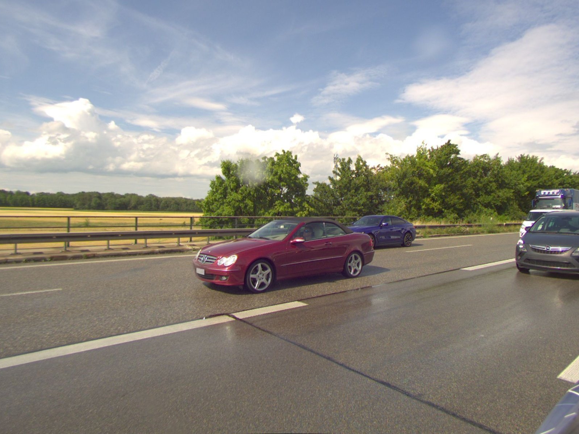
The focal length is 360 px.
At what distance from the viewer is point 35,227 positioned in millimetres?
12421

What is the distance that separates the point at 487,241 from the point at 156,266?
56.6ft

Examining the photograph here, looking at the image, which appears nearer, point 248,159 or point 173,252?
point 173,252

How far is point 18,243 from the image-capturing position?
12.0m

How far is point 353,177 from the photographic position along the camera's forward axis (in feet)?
107

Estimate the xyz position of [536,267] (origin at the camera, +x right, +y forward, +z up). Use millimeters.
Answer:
(6271, 9118, -1226)

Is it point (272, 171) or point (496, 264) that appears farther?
point (272, 171)

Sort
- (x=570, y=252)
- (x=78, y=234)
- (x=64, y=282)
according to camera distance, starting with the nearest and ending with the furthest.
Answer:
(x=64, y=282), (x=570, y=252), (x=78, y=234)

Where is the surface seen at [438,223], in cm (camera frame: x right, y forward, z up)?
(1191, 2876, -48)

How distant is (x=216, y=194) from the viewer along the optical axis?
86.0 ft

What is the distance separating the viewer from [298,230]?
24.8 ft

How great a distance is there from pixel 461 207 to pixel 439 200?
3141mm

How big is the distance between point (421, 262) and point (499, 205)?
132ft

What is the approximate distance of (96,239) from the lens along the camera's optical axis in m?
12.5

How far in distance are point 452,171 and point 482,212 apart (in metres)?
6.18

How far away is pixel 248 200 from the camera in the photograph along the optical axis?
25.0 meters

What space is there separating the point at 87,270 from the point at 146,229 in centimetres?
589

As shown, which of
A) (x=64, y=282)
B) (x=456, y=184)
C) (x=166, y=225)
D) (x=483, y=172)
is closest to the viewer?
(x=64, y=282)

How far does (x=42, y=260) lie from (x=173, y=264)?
4.51 meters

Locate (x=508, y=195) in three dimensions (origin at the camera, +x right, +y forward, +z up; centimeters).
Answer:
(2738, 4472, 265)

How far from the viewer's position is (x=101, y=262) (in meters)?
10.5

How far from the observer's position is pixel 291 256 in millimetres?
7189

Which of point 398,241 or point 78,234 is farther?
point 398,241
